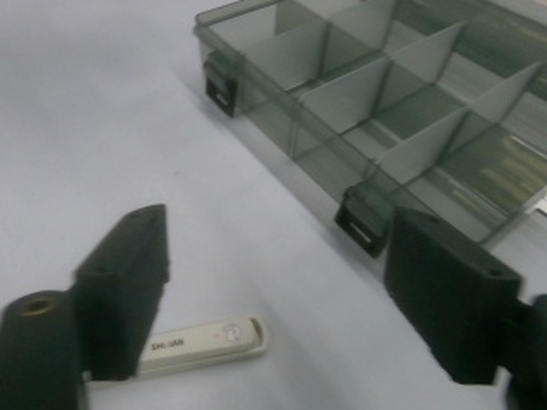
Prompt: How far away does the stick near (202, 339) sit from the point where this was shot, in cm?
Response: In this image, the depth of the stick near (202, 339) is roughly 13.9 cm.

Prompt: Tell me the distance between the camera and the point at (219, 169). (in cm)
Response: In this image, the depth of the point at (219, 169) is roughly 20.2 cm.

Prompt: Estimate the camera's range to the point at (421, 374). (in cm)
Response: Relative to the camera, the point at (421, 374) sits at a depth of 14.8 cm.

Prompt: Which is at less depth: the point at (158, 270) or the point at (132, 125)?
Response: When the point at (158, 270) and the point at (132, 125) are compared by distance to the camera, the closer is the point at (158, 270).

Prompt: Pick the farther one: the point at (308, 349) or the point at (76, 205).
Response: Between the point at (308, 349) and the point at (76, 205), the greater distance from the camera belongs to the point at (76, 205).

